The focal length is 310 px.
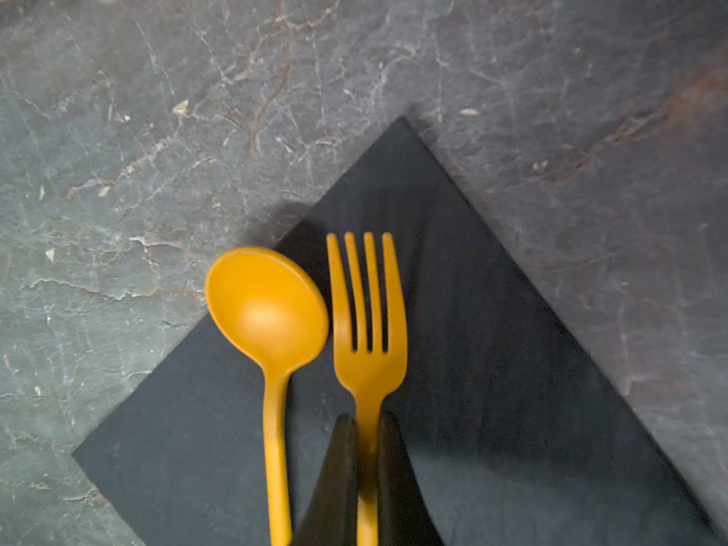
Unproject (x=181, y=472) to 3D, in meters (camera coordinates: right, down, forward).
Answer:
(-0.078, 0.080, 0.136)

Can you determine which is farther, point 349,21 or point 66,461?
point 66,461

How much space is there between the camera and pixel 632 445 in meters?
0.091

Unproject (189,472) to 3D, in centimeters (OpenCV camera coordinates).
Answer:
(-7.5, 8.0, 13.5)

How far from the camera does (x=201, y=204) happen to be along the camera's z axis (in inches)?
4.41

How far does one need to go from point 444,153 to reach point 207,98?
0.269 feet

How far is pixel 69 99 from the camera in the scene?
0.385ft

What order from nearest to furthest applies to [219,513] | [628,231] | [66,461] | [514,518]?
[628,231] → [514,518] → [219,513] → [66,461]

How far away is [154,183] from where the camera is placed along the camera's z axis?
0.379 ft

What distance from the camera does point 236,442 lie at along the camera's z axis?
0.413 ft

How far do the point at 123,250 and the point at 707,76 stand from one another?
192 millimetres

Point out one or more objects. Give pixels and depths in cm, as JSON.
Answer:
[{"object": "grey stone-look table", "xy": [82, 189], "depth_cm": 12.4}, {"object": "fork", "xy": [371, 371], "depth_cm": 9.4}, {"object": "black paper napkin", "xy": [483, 355], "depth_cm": 9.6}, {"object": "spoon", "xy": [268, 312], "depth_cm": 10.1}]

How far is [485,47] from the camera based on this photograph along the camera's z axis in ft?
0.269

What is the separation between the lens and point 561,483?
98mm

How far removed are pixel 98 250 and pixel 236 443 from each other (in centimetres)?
9.3

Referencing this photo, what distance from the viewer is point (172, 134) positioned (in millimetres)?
110

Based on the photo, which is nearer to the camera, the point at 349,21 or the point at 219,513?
the point at 349,21

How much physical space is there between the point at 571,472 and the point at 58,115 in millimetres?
221
